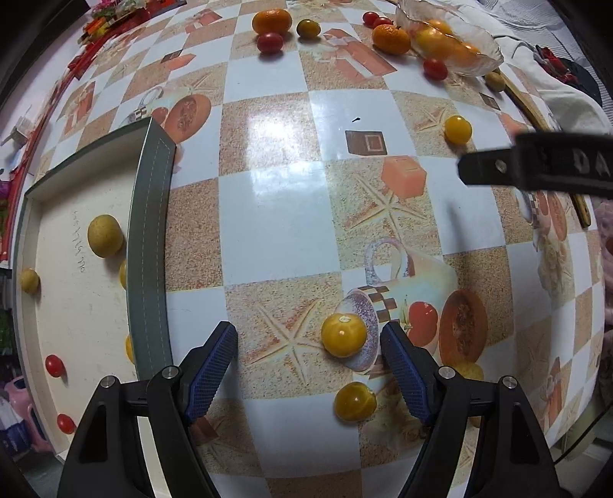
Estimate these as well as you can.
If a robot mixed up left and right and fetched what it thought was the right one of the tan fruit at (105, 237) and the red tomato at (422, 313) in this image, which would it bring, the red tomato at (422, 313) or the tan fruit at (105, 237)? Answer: The tan fruit
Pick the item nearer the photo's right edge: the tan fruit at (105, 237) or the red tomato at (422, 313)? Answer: The red tomato
